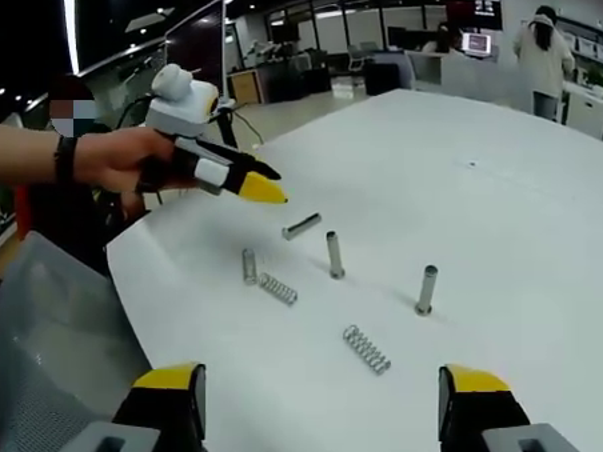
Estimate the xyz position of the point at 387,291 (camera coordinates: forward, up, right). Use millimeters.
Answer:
(281, -68, 90)

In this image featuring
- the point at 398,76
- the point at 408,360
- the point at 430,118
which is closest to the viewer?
the point at 408,360

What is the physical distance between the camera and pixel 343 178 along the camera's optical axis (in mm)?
490

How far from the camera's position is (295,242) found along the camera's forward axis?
0.376 meters

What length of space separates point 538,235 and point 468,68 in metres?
1.088

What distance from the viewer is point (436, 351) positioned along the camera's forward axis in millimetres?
213

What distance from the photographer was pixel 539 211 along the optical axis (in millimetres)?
324

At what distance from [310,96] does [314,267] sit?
502.6 cm

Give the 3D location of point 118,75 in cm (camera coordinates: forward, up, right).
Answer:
(429.4, 316.2, -377.5)

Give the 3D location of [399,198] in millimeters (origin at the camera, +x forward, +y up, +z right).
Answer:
(411, 44, 148)

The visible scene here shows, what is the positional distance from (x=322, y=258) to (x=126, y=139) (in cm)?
26.7

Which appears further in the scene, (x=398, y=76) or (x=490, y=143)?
(x=398, y=76)

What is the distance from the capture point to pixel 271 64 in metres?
4.514

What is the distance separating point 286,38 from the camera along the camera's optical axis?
14.918ft

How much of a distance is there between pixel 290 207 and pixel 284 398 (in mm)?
295

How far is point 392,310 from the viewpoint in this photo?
260 millimetres

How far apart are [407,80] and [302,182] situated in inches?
171.58

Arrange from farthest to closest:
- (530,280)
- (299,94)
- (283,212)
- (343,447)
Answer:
1. (299,94)
2. (283,212)
3. (530,280)
4. (343,447)

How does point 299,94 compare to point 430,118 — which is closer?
point 430,118

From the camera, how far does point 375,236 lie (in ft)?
1.154

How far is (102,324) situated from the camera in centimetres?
33.2

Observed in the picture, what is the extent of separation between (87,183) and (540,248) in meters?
0.560
